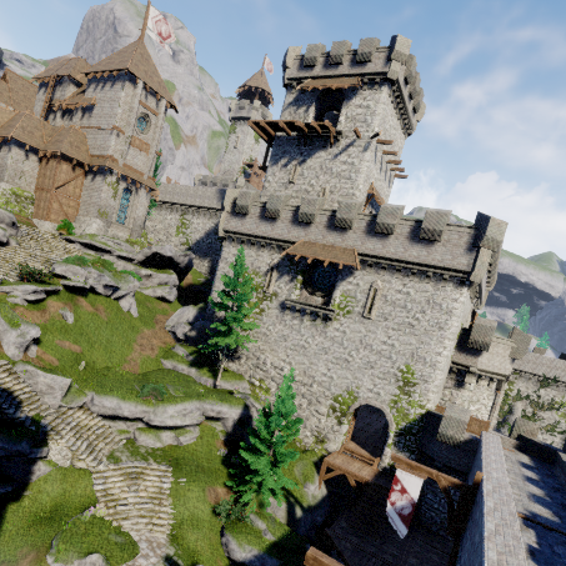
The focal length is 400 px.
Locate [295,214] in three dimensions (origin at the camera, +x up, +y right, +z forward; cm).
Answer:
(526, 82, 3262)

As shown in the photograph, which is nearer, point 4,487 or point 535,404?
point 4,487

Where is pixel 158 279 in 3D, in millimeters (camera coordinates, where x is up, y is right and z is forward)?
(298, -12848, 39994)

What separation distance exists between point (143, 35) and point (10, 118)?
15947 mm

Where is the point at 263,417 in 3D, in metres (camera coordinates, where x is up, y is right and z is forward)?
(-7.89, -1.21, 22.52)

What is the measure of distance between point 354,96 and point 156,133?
1997 centimetres

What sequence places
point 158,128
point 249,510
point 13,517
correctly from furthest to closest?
1. point 158,128
2. point 249,510
3. point 13,517

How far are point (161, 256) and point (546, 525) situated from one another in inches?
1430

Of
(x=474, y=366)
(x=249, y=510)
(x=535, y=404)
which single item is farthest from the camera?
(x=535, y=404)

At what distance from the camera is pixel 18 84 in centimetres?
5693

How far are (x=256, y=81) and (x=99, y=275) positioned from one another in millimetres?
64039

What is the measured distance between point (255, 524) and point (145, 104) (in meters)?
39.4

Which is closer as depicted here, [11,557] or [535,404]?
[11,557]

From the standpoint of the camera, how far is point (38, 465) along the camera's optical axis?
58.8 ft

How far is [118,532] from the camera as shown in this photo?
17176mm

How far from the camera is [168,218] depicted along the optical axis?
186ft

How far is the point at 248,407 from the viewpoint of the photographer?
88.7 ft

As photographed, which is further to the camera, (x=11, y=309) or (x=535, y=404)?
(x=535, y=404)

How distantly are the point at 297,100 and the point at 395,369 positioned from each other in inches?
1079

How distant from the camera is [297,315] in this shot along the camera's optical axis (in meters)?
31.4

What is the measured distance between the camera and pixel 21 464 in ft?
57.5

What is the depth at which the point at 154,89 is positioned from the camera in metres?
41.7

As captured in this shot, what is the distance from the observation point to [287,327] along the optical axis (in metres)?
31.8
